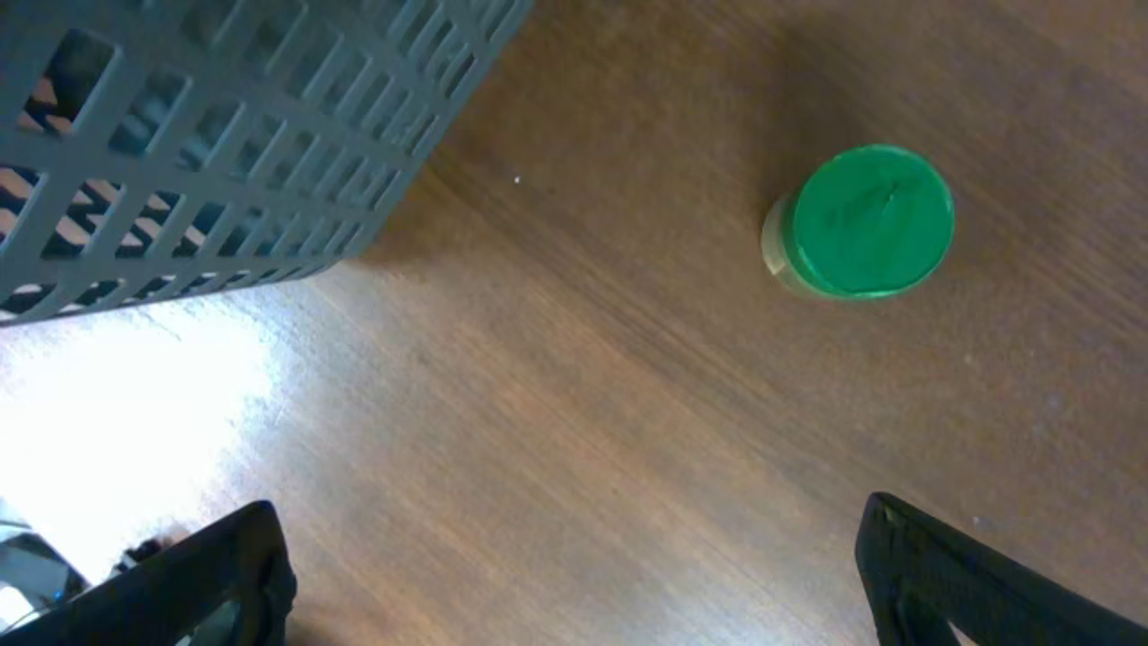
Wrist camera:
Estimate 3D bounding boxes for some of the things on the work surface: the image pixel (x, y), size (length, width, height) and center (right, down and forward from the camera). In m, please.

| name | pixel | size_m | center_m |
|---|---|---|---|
| jar with green lid | [872, 221] | [0.069, 0.064, 0.087] | [0.134, -0.045, 0.293] |

